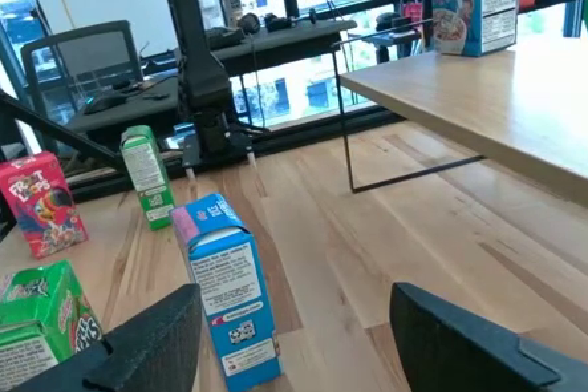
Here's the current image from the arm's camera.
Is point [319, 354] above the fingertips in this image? No
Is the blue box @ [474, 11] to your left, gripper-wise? No
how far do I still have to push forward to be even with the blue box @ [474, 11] Approximately 34.3 cm
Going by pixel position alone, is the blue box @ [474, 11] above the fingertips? Yes
